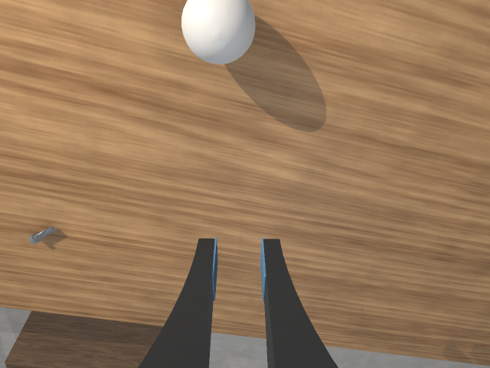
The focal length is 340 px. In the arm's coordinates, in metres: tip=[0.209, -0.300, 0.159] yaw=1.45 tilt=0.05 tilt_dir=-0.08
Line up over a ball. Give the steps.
Ball: pixel (218, 28)
Where the gripper would land: (239, 111)
Error right in the image ≈ -0.011 m
Error up in the image ≈ 0.068 m
Image right, in the arm's axes = (cos(yaw), sin(yaw)) = (cos(1.45), sin(1.45)) = (0.121, 0.993)
Image up, in the arm's axes = (-sin(yaw), cos(yaw)) = (-0.993, 0.121)
Move = error right × image right + error up × image up = -0.011 × (0.121, 0.993) + 0.068 × (-0.993, 0.121) = (-0.069, -0.003) m
New position = tip + move = (0.209, -0.300) + (-0.069, -0.003) = (0.140, -0.303) m
Length of the move = √((-0.069)² + (-0.003)²) = 0.069 m
Lined up before the move (within 0.02 m)? 0.069 ≥ 0.02, so no
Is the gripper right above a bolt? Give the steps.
Bolt: pixel (41, 234)
Where the gripper would land: (239, 111)
Error right in the image ≈ -0.189 m
Error up in the image ≈ -0.127 m
Image right, in the arm's axes = (cos(yaw), sin(yaw)) = (cos(1.45), sin(1.45)) = (0.121, 0.993)
Image up, in the arm's axes = (-sin(yaw), cos(yaw)) = (-0.993, 0.121)
Move = error right × image right + error up × image up = -0.189 × (0.121, 0.993) + (-0.127) × (-0.993, 0.121) = (0.103, -0.203) m
New position = tip + move = (0.209, -0.300) + (0.103, -0.203) = (0.312, -0.503) m
Length of the move = √(0.103² + (-0.203)²) = 0.228 m
Lined up (within 0.02 m)? 0.228 ≥ 0.02, so no
